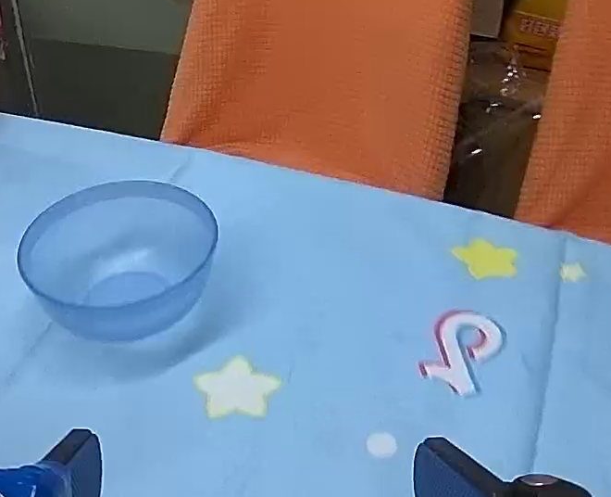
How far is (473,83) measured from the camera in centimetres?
105.2

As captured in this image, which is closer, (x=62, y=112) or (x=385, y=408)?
(x=385, y=408)

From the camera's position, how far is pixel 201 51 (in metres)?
0.902

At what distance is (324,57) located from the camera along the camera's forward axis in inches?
33.22

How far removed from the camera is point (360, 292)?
0.374 m

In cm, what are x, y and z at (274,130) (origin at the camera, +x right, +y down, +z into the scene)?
(-4.1, -15.8, 91.6)

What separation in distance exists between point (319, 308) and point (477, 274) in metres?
0.094

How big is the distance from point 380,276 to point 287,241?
0.061 m

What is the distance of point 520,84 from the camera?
1.042 m

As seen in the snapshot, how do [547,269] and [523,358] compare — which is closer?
[523,358]

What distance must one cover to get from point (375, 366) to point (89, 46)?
62.77 inches

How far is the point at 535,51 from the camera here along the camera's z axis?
1093mm

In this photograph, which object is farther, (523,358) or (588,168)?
(588,168)

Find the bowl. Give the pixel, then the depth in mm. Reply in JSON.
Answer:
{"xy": [118, 261], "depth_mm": 391}

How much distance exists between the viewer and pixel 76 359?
13.11 inches

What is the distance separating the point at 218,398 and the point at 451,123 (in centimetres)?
57.1

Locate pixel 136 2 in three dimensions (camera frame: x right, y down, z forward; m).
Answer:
(-0.404, -0.601, 1.572)

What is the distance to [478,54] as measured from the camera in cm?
105.7
